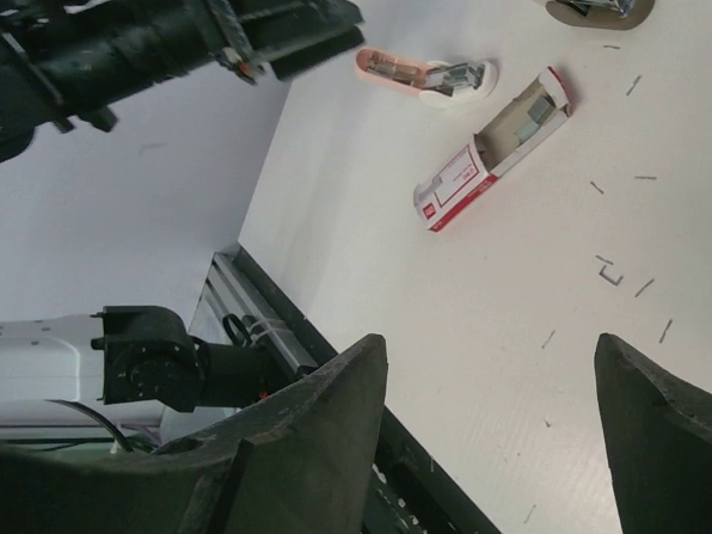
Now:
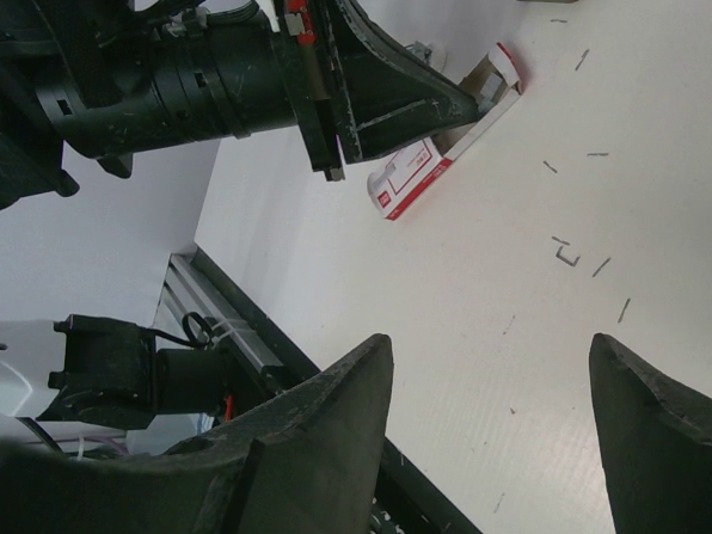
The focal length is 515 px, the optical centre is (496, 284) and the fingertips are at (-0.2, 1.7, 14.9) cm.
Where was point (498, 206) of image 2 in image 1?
[543, 223]
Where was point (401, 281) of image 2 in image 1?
[442, 291]
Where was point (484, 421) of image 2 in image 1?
[518, 432]
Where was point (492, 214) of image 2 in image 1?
[536, 231]
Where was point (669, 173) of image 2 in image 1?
out of view
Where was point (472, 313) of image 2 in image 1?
[511, 326]
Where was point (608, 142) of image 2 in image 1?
[656, 166]
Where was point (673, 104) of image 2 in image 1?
out of view
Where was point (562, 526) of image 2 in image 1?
out of view
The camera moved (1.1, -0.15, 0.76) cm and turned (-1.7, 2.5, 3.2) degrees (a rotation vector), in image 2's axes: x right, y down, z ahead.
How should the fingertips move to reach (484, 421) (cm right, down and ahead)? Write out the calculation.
Same point in image 1: (518, 432)
Lens distortion: small
Corrected for the turn = (518, 432) rotated by (1.7, -2.5, -3.2) degrees = (503, 415)
Disparity in x = 503 - 484 = 19 px
Pixels from centre = 503 - 496 = 7 px
Depth = (focal length × move right - pixels from centre × move ahead) / disparity = (515 × 1.1 - 7 × 0.76) / 19 = (566.5 - 5.32) / 19 = 561.18 / 19 = 29.5 cm
Right of the camera = (x - centre x) × depth / focal length = (484 - 496) × 29.5 / 515 = -0.7 cm
Down from the camera = (y - centre y) × depth / focal length = (421 - 284) × 29.5 / 515 = 7.8 cm
Offset = (right, down, depth) - fingertips = (-0.7, 7.8, 29.5) - (-0.2, 1.7, 14.9) = (-0.5, 6.1, 14.6) cm
If I closed now, would that point be between the fingertips? no
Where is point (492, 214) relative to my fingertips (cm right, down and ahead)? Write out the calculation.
Same point in image 1: (536, 231)
Lens distortion: small
Corrected for the turn = (536, 231) rotated by (1.7, -2.5, -3.2) degrees = (510, 214)
Disparity in x = 510 - 492 = 18 px
Pixels from centre = 510 - 496 = 14 px
Depth = (focal length × move right - pixels from centre × move ahead) / disparity = (515 × 1.1 - 14 × 0.76) / 18 = (566.5 - 10.64) / 18 = 555.86 / 18 = 30.9 cm
Right of the camera = (x - centre x) × depth / focal length = (492 - 496) × 30.9 / 515 = -0.2 cm
Down from the camera = (y - centre y) × depth / focal length = (214 - 284) × 30.9 / 515 = -4.2 cm
Offset = (right, down, depth) - fingertips = (-0.2, -4.2, 30.9) - (-0.2, 1.7, 14.9) = (0.0, -5.9, 16.0) cm
If I closed now, would that point be between the fingertips? no
